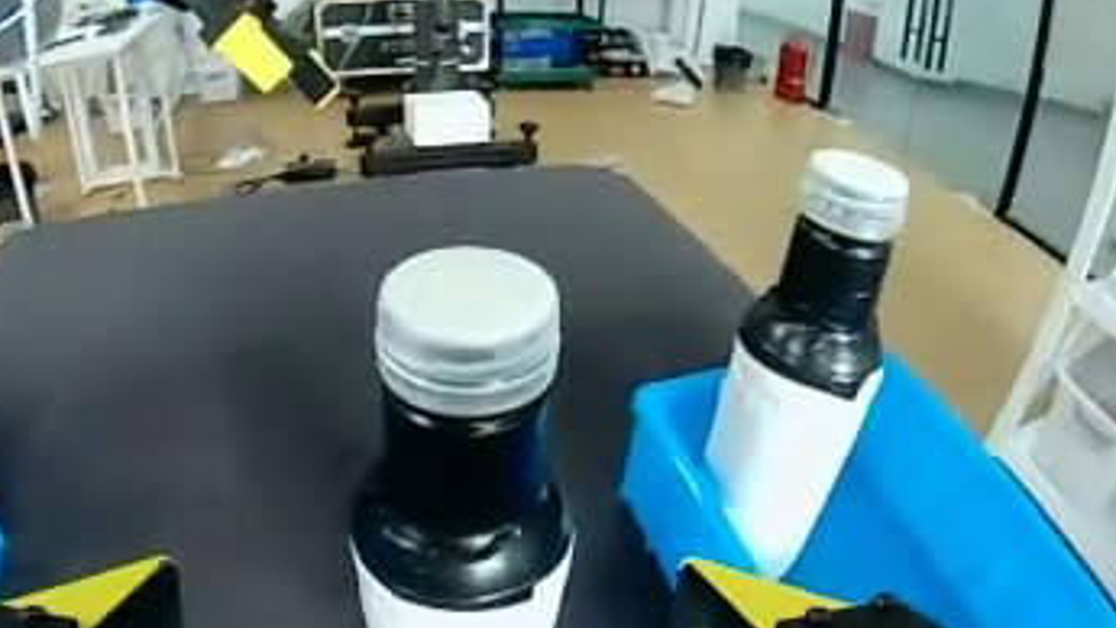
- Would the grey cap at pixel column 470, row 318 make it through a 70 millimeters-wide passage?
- yes
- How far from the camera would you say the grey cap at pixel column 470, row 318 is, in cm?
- I'd say 13.7 centimeters.
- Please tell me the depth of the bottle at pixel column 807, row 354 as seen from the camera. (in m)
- Maybe 0.229 meters.
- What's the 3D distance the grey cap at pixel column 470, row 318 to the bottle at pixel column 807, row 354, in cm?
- 15.6 centimeters
